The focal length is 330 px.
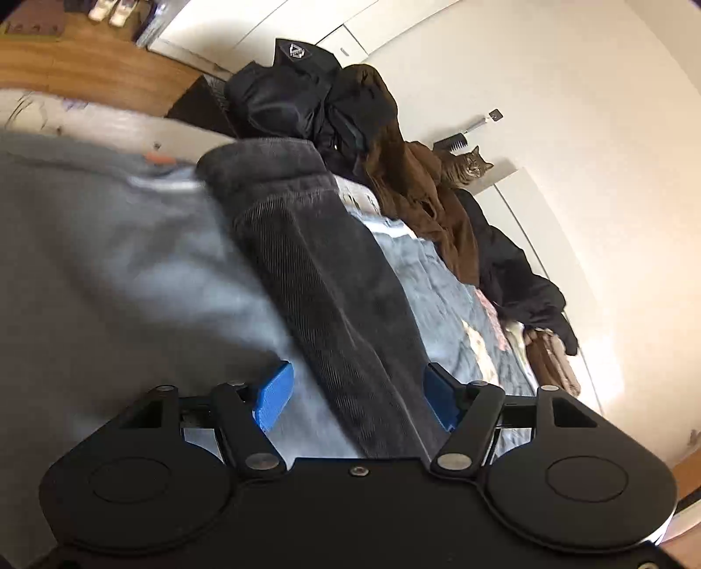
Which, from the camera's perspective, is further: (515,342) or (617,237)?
(617,237)

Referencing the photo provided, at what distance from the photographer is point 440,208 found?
81.6 cm

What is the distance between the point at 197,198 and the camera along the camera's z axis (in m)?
0.157

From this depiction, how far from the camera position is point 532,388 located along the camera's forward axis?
1098mm

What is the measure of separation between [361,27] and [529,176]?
1.216 metres

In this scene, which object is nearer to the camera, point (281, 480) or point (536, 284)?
point (281, 480)

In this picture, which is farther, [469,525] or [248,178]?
[248,178]

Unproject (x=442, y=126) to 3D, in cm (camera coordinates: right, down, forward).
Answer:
(45.5, -88.4, 158.5)

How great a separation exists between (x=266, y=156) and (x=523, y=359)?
46.05 inches

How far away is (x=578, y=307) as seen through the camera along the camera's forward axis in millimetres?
1399

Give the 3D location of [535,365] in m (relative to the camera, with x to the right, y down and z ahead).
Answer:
(0.676, 0.292, 1.101)

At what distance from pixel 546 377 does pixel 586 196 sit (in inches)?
38.67

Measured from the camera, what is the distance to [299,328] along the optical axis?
0.543 feet

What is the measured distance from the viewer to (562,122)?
134.2 centimetres

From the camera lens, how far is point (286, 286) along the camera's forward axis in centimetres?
16.6

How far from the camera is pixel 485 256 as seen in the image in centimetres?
111.7

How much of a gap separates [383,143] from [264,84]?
337mm
